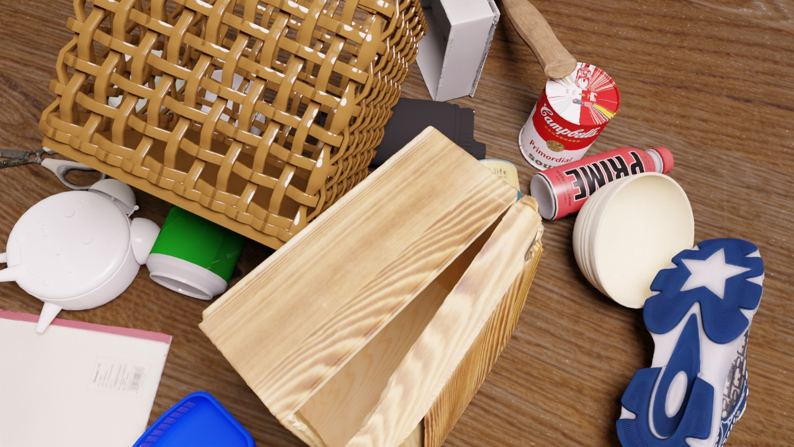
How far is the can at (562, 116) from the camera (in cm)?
70.0
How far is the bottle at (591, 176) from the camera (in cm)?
70.5
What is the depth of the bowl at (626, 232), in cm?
65.6
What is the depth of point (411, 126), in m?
0.653
